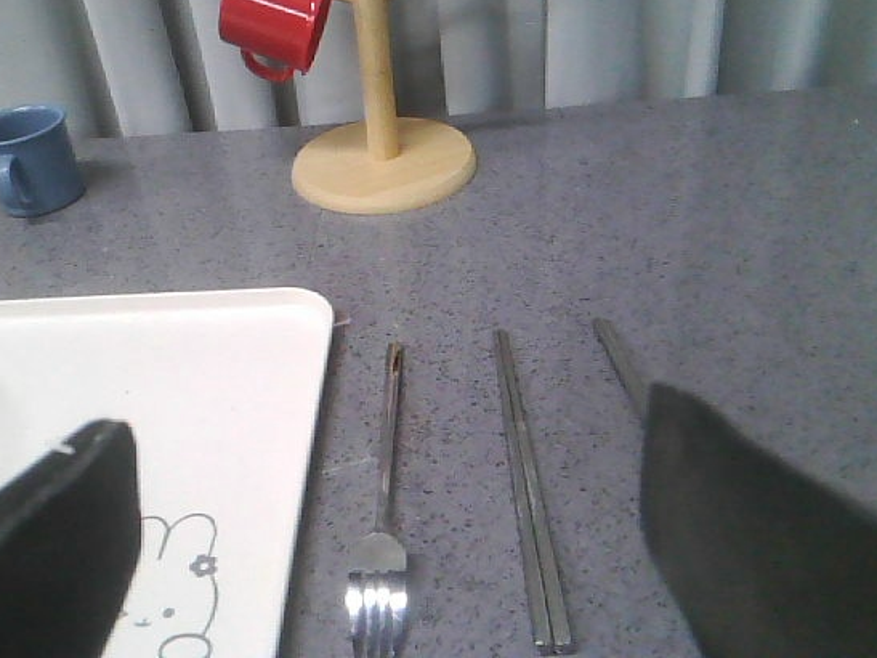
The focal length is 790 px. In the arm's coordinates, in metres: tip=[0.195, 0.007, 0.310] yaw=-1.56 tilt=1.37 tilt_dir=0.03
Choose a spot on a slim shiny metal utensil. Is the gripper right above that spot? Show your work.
Slim shiny metal utensil: pixel (550, 625)
Going straight down, the gripper lands: below the image
Error right in the image ≈ 0.033 m
Error up in the image ≈ 0.103 m
Image right, in the arm's axes = (cos(yaw), sin(yaw)) = (cos(-1.56), sin(-1.56)) = (0.011, -1.000)
Image up, in the arm's axes = (-sin(yaw), cos(yaw)) = (1.000, 0.011)
Move = error right × image right + error up × image up = 0.033 × (0.011, -1.000) + 0.103 × (1.000, 0.011) = (0.103, -0.032) m
New position = tip + move = (0.195, 0.007) + (0.103, -0.032) = (0.298, -0.025) m
Distance to move = √(0.103² + (-0.032)²) = 0.108 m
Lined up (within 0.02 m)? 0.108 ≥ 0.02, so no
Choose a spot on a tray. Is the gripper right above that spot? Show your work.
Tray: pixel (212, 373)
Going straight down, the gripper lands: below the image
Error right in the image ≈ -0.127 m
Error up in the image ≈ 0.261 m
Image right, in the arm's axes = (cos(yaw), sin(yaw)) = (cos(-1.56), sin(-1.56)) = (0.011, -1.000)
Image up, in the arm's axes = (-sin(yaw), cos(yaw)) = (1.000, 0.011)
Move = error right × image right + error up × image up = -0.127 × (0.011, -1.000) + 0.261 × (1.000, 0.011) = (0.260, 0.130) m
New position = tip + move = (0.195, 0.007) + (0.260, 0.130) = (0.455, 0.137) m
Distance to move = √(0.260² + 0.130²) = 0.291 m
Lined up (within 0.02 m)? 0.291 ≥ 0.02, so no
